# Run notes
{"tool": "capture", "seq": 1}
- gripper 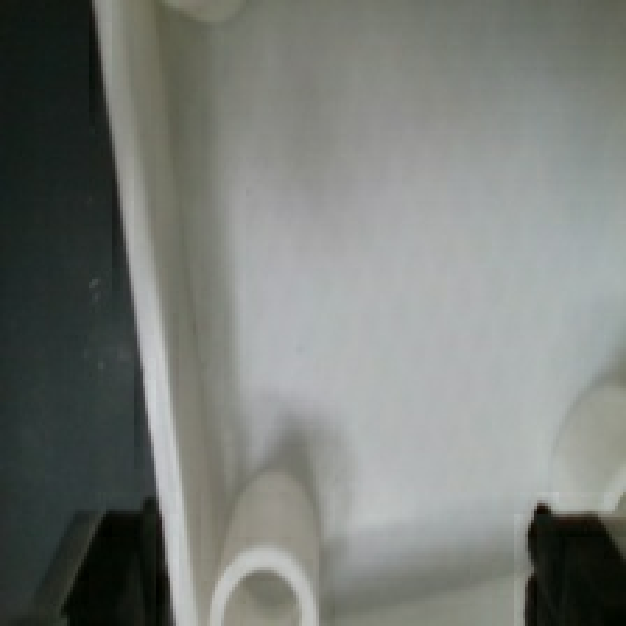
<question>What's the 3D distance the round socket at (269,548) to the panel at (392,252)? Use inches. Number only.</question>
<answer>2.6</answer>
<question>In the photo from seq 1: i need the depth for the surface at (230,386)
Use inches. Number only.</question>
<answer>6.0</answer>
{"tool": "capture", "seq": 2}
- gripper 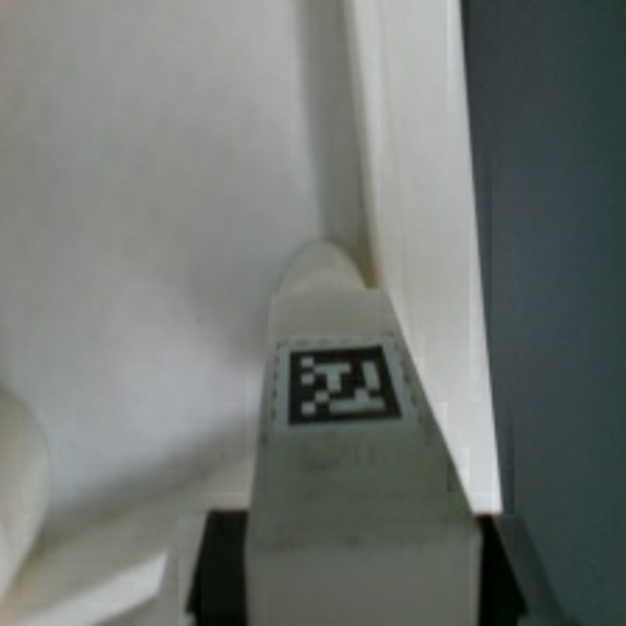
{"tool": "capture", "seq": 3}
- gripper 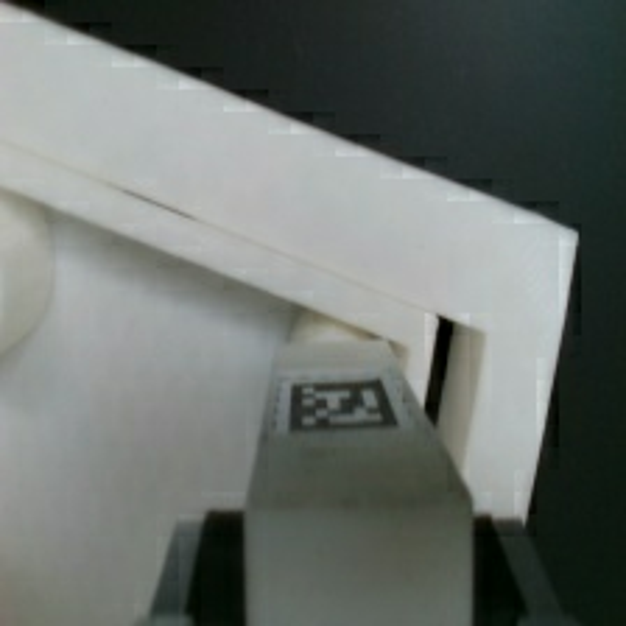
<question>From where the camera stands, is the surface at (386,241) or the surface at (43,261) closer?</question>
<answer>surface at (386,241)</answer>
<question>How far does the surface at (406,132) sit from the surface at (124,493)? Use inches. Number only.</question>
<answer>4.9</answer>
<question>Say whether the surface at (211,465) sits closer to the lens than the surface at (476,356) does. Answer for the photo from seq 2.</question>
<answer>no</answer>
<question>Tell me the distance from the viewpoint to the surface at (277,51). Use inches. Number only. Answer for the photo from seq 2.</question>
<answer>5.6</answer>
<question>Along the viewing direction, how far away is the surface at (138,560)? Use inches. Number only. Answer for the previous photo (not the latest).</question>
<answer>5.5</answer>
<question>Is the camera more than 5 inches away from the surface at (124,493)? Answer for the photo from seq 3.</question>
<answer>yes</answer>
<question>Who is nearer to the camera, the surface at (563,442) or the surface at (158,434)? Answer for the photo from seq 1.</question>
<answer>surface at (158,434)</answer>
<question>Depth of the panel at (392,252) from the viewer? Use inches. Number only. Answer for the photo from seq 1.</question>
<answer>5.7</answer>
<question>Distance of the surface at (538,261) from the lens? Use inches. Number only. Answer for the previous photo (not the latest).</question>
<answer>6.1</answer>
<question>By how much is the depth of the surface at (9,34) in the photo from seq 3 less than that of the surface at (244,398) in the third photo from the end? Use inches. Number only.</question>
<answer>1.4</answer>
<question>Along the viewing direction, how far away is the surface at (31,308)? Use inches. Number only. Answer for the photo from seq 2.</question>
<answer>5.8</answer>
